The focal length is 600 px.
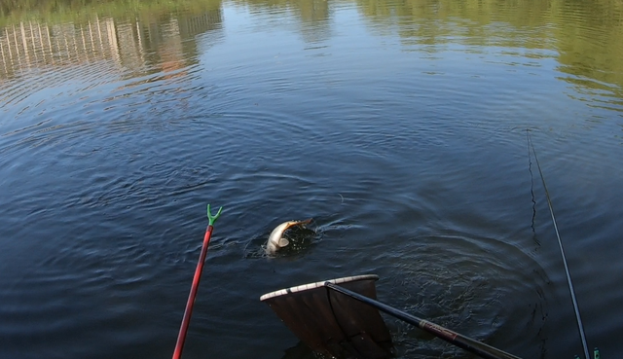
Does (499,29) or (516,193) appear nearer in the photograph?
(516,193)

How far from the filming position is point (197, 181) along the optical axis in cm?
956

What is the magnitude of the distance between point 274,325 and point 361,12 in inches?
953

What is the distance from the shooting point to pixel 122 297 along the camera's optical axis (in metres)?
6.75

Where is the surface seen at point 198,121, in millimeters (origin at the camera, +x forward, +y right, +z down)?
(12578, -2381, -1226)

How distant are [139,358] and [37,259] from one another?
272 cm

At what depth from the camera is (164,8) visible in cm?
3375

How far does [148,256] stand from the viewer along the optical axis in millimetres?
7500

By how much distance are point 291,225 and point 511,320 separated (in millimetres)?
2795

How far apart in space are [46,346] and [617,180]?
778 centimetres

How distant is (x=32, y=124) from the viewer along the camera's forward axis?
1309cm

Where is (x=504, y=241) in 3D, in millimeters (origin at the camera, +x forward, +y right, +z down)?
(7316, 2360, 761)

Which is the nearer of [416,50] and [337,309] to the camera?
[337,309]

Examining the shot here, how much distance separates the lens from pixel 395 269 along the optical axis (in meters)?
6.80

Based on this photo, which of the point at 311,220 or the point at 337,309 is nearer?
the point at 337,309

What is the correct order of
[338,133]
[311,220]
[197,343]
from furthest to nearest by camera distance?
1. [338,133]
2. [311,220]
3. [197,343]

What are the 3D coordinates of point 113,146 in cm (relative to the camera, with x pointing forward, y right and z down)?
(1130, -374, -62)

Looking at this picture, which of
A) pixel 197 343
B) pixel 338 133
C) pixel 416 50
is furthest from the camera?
pixel 416 50

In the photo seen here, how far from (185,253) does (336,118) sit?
18.4ft

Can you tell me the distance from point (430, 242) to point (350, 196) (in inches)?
69.0

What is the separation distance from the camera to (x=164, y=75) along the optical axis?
666 inches

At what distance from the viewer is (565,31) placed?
64.4 ft

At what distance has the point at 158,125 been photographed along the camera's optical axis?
12406 millimetres
